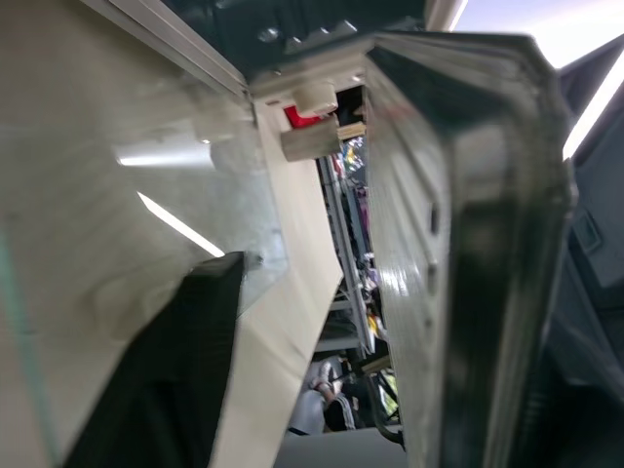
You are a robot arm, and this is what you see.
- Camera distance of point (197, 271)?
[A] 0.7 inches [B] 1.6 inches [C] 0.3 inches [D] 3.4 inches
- [D] 3.4 inches
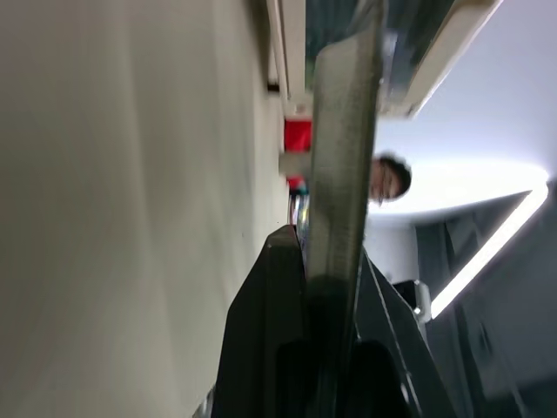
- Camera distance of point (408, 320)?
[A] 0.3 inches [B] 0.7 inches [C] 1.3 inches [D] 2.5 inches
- [D] 2.5 inches
